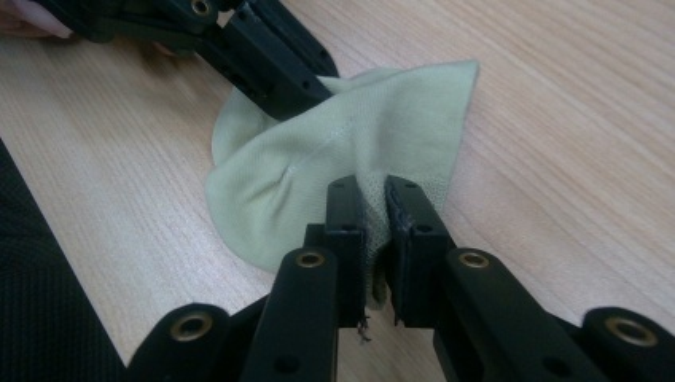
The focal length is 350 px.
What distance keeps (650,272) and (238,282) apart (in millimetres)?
133

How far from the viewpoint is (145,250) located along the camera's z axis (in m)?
0.122

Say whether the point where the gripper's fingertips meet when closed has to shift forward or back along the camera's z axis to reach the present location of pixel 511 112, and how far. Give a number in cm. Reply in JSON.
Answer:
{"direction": "forward", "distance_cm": 2.0}

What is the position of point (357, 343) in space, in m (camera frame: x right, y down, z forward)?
(0.006, 0.047, 0.107)

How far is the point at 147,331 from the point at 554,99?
168 mm

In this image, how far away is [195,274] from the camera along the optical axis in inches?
4.64

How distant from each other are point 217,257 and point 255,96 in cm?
5.6

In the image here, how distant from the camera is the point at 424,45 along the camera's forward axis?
0.477ft

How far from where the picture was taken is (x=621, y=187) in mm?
119

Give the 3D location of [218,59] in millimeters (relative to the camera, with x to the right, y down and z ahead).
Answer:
(-37, -41, 107)

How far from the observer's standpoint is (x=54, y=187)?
133mm

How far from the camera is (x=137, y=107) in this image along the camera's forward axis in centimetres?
14.4

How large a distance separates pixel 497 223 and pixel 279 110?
0.081m

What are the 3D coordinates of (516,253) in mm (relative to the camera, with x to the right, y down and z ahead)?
(59, 21, 113)

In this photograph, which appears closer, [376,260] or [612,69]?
[376,260]

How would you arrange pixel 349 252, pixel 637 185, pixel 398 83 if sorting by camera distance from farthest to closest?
pixel 637 185 > pixel 398 83 > pixel 349 252

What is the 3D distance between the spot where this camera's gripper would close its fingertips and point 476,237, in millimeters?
40

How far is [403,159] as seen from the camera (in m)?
0.097

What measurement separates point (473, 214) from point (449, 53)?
0.069 m

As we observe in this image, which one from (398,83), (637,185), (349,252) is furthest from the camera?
(637,185)

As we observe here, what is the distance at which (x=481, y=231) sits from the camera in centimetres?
11.7

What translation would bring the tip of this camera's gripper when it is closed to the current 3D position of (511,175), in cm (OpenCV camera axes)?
(5.4, -1.2, 1.1)

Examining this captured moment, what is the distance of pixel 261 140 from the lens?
9.6 cm

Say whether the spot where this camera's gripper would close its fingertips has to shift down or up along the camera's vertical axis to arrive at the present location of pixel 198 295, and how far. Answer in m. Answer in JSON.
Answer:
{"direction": "down", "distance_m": 0.029}

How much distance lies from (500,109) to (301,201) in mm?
89

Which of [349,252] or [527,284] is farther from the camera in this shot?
[527,284]

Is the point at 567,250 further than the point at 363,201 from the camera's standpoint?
Yes
